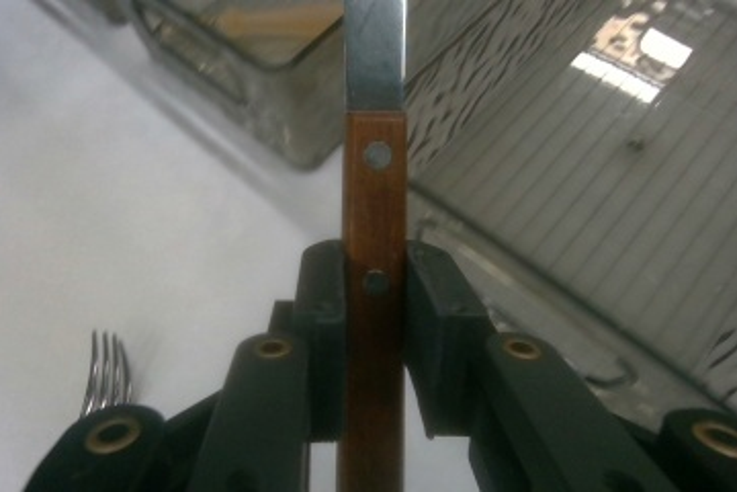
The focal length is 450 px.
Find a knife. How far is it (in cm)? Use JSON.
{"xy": [373, 148], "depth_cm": 8.9}
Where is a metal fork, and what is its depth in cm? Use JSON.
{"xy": [109, 384], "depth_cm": 20.8}
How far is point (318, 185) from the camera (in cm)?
24.0
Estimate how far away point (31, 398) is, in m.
0.209
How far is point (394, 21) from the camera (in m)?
0.092
